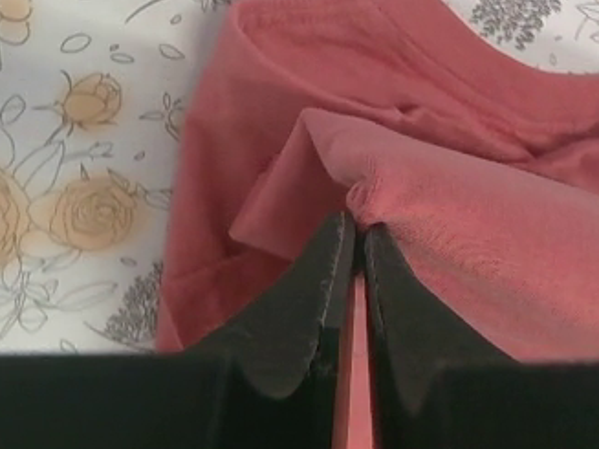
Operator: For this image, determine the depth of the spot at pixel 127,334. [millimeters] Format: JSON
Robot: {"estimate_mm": 277}
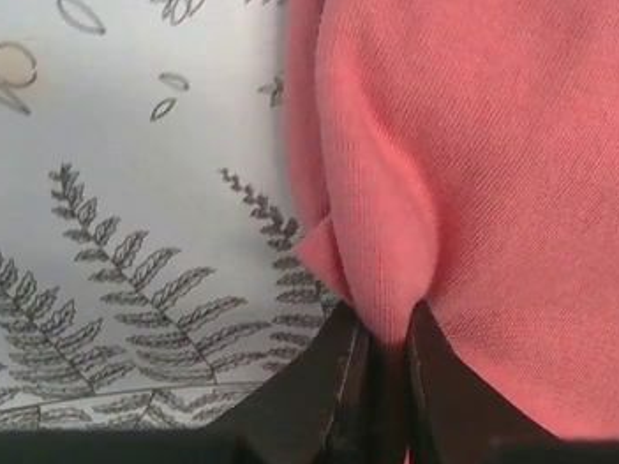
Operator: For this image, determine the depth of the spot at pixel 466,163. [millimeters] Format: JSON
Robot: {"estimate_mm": 127}
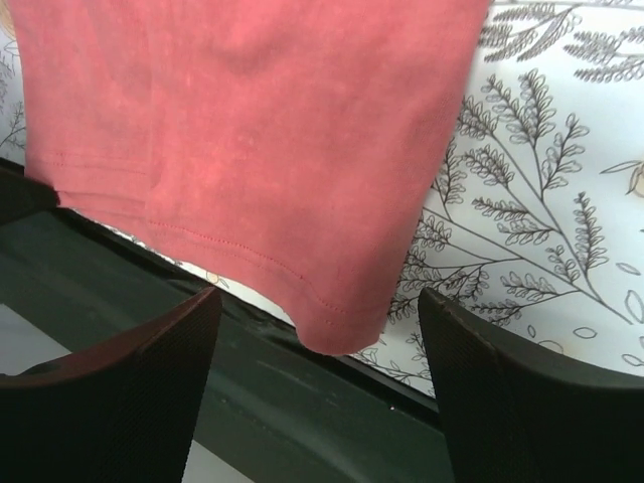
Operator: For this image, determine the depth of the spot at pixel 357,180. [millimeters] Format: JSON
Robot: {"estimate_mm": 154}
